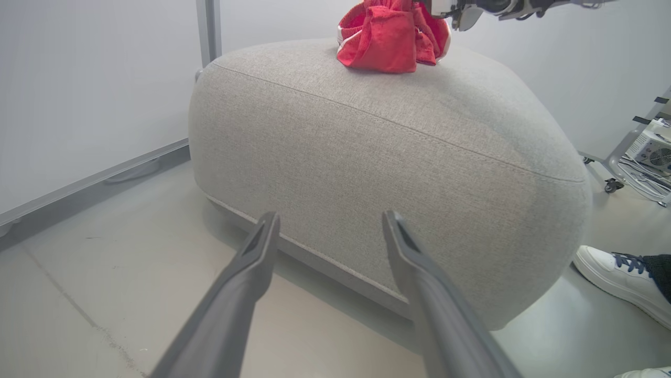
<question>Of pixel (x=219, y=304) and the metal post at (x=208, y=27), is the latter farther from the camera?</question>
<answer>yes</answer>
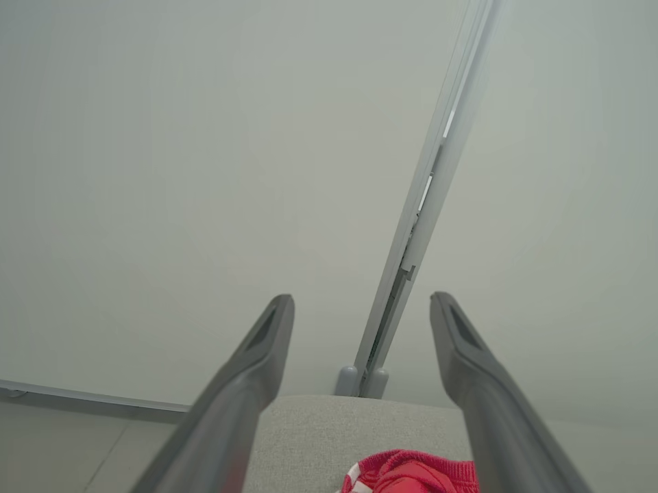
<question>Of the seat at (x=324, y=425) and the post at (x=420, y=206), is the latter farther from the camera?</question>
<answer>yes</answer>
